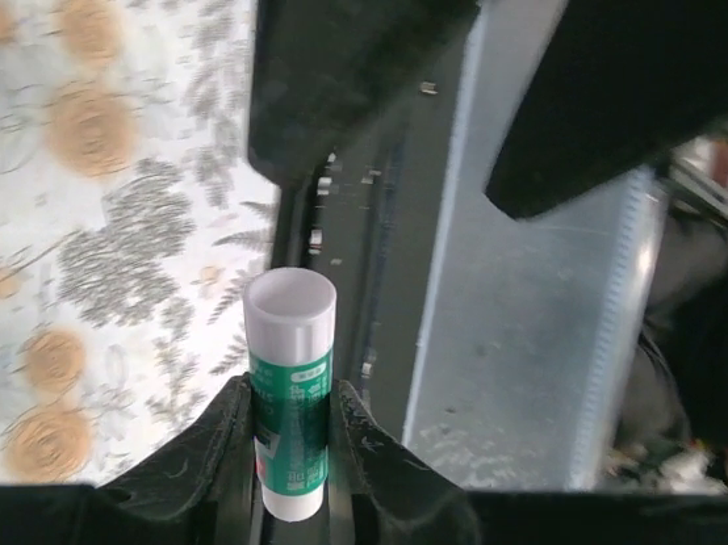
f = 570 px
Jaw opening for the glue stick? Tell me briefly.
0.016 metres wide.
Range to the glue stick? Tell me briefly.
About 0.119 metres from the camera.
